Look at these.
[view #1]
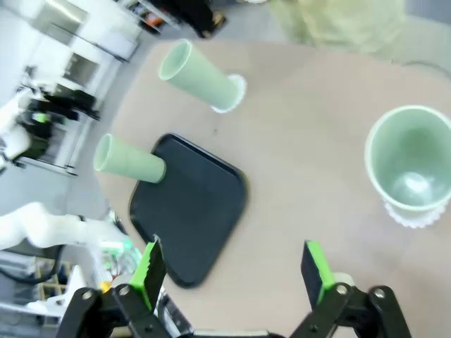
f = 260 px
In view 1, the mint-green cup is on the left.
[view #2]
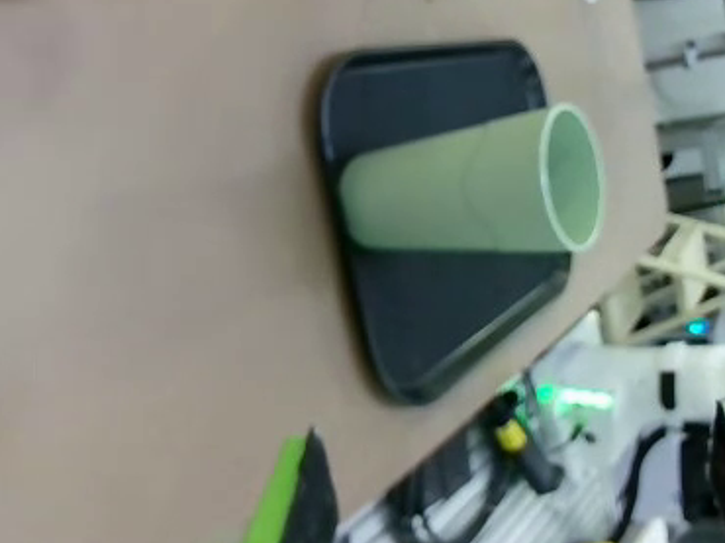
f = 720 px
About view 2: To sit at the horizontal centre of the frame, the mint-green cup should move left.
